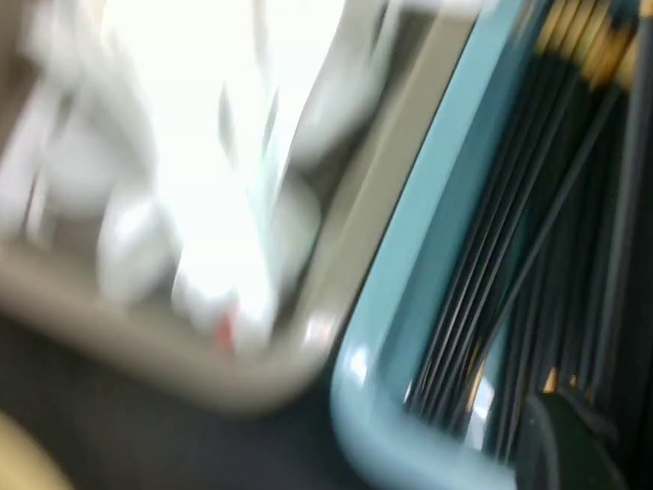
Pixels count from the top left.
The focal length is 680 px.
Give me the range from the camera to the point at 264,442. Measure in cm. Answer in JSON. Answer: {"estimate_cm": 32.0}
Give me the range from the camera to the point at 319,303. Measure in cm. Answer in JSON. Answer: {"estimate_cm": 25.3}
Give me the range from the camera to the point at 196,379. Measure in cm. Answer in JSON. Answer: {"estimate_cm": 24.6}
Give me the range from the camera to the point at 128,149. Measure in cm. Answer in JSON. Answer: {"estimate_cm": 31.5}
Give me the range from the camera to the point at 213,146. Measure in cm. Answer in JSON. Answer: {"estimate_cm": 29.3}
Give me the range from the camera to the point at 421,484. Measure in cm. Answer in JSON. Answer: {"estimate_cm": 23.2}
